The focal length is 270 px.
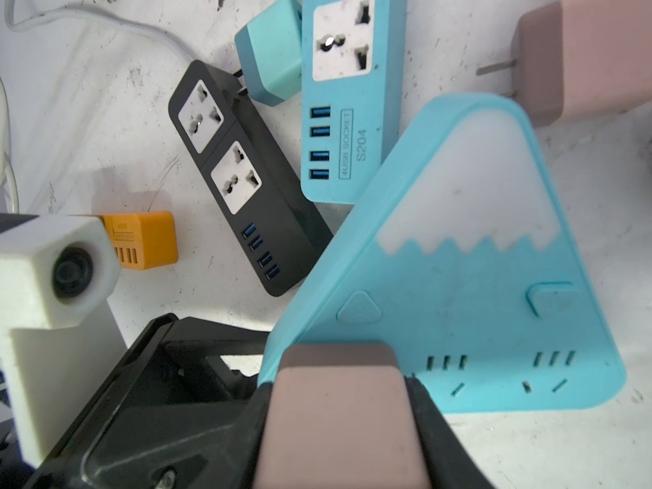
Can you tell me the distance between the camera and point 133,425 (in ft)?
0.369

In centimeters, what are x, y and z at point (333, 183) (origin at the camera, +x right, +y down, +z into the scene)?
(0.5, -3.2, 15.3)

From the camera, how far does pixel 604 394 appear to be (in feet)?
0.365

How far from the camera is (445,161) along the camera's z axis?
80mm

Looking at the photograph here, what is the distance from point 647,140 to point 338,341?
155 millimetres

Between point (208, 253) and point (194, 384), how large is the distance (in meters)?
0.123

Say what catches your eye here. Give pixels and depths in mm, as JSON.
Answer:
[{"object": "triangular teal socket", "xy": [458, 296], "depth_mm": 95}, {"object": "pink plug", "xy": [340, 440], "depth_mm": 67}]

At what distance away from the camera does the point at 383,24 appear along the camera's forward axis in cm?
12.7

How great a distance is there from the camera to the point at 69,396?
0.119m

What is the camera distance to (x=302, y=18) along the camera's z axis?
147 millimetres

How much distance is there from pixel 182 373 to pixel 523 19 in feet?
0.738

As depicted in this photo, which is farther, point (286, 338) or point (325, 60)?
point (325, 60)

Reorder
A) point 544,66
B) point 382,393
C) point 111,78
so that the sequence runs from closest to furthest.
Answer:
point 382,393 < point 544,66 < point 111,78

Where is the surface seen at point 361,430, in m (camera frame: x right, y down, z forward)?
(0.009, 0.043, 0.069)

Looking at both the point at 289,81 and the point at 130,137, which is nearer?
the point at 289,81

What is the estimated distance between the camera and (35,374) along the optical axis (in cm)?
10.4

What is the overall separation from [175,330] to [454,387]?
14.0cm

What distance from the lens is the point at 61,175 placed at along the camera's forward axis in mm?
370
